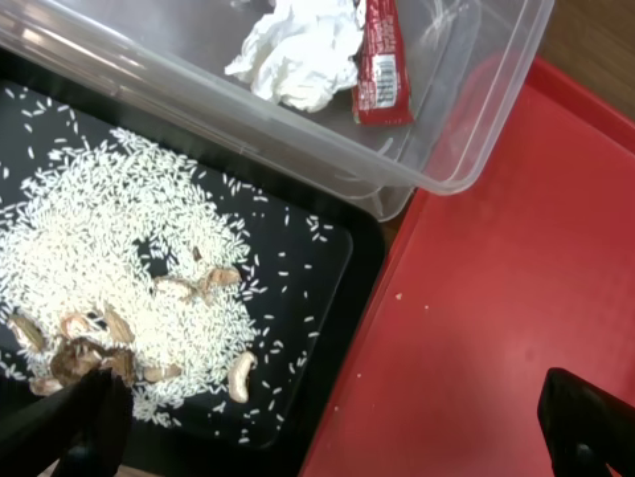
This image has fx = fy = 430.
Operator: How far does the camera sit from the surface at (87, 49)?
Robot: ~26.3 centimetres
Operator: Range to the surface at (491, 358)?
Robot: ~32.9 centimetres
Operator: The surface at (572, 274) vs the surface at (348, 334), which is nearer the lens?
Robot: the surface at (348, 334)
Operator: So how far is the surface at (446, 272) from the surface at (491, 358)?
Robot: ~7.9 centimetres
